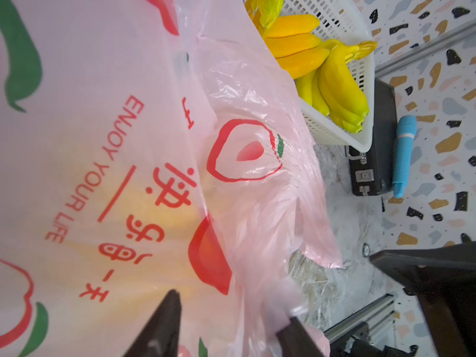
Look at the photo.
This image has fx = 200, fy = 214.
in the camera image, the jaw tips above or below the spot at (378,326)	above
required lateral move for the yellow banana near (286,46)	right
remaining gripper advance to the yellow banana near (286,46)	35.6 cm
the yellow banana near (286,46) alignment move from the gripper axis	right by 10.9 cm and up by 13.4 cm
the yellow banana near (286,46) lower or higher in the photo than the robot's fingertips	higher
